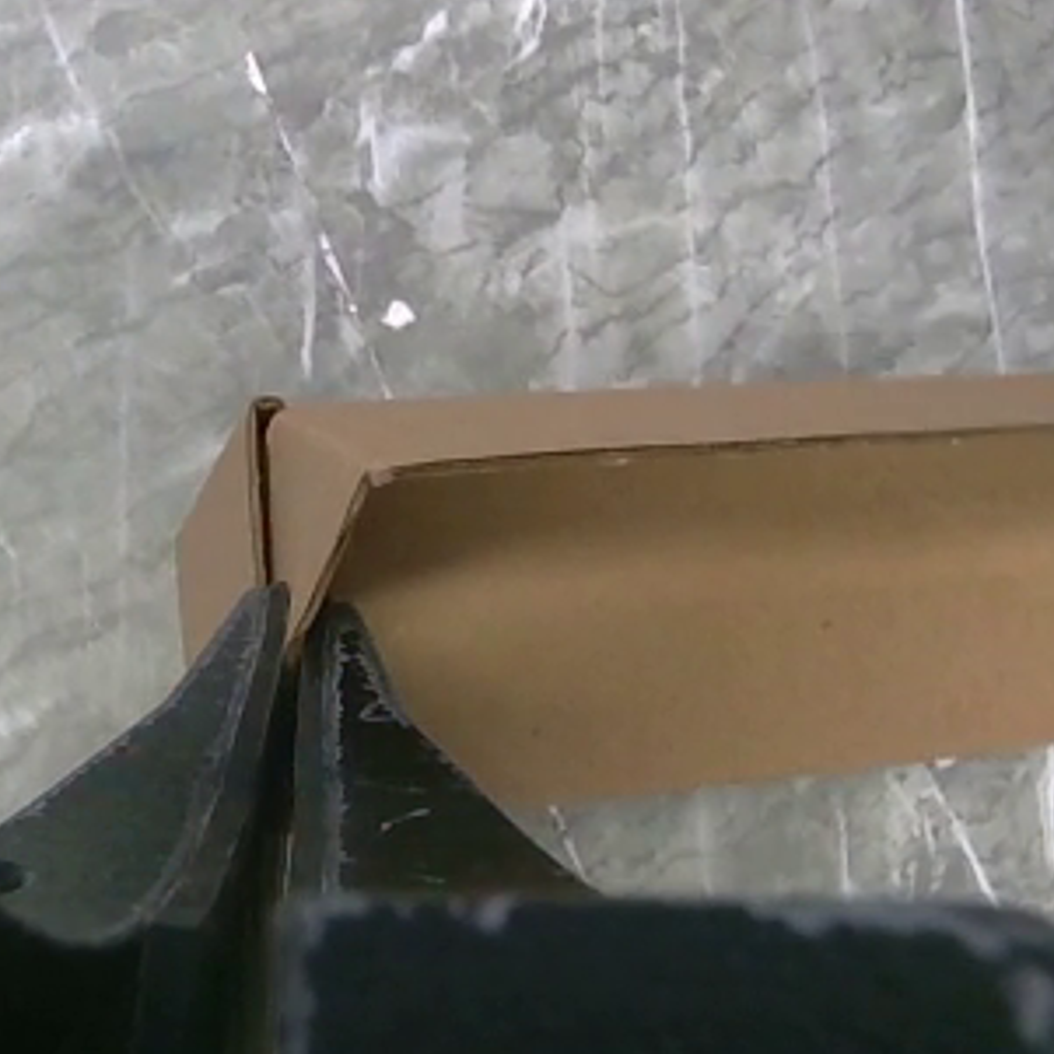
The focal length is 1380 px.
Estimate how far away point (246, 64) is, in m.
0.28
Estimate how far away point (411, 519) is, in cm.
16.2
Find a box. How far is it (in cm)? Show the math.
Location: (632, 590)
Opposite edges: (828, 384), (843, 773)
Span in the image = sqrt((843 - 828)^2 + (773 - 384)^2) = 389 px
Actual span: about 4.8 cm
Depth = focal length * actual span / span in the image = 1380 * 4.8 / 389 = 17.0 cm
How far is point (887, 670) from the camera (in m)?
0.17
